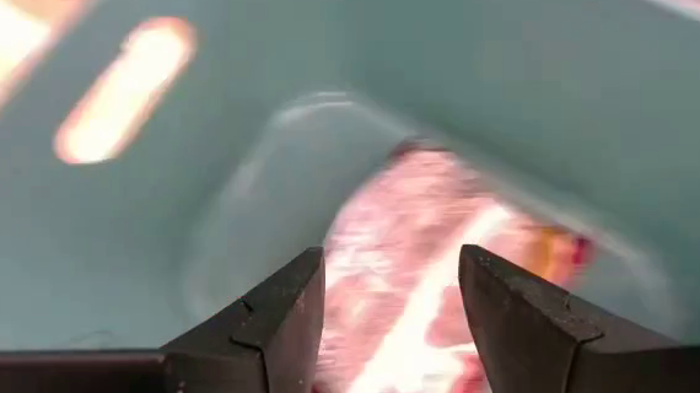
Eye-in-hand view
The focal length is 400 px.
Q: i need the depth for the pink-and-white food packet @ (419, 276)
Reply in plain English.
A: The image puts the pink-and-white food packet @ (419, 276) at a depth of 0.202 m.
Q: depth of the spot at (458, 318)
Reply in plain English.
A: The spot at (458, 318) is at a depth of 0.193 m.
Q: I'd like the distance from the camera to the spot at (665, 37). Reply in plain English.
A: The spot at (665, 37) lies at roughly 0.116 m from the camera.
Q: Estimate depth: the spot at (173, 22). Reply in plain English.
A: The spot at (173, 22) appears at a camera distance of 0.145 m.
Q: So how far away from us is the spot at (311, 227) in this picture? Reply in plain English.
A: From the viewpoint of this photo, the spot at (311, 227) is 0.218 m away.
